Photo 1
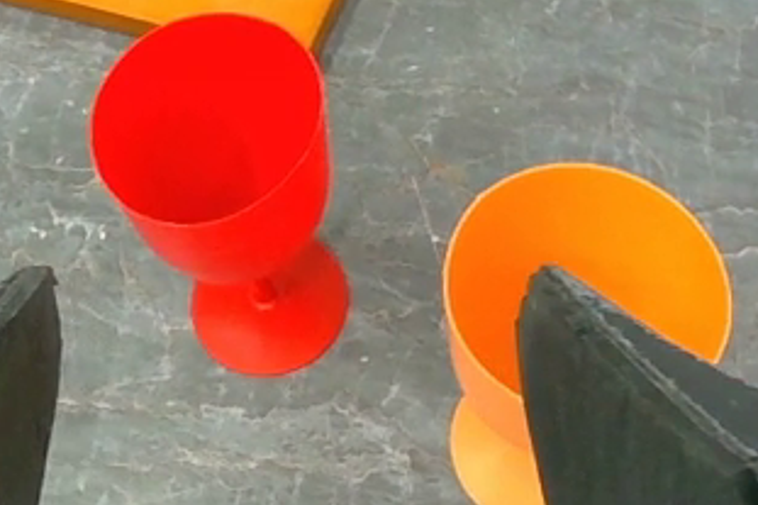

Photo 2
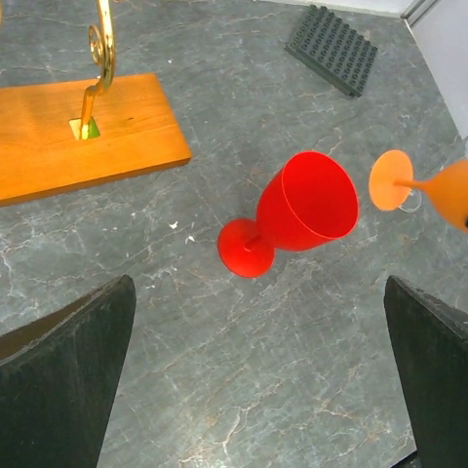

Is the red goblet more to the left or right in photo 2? Right
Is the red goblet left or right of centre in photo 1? Left
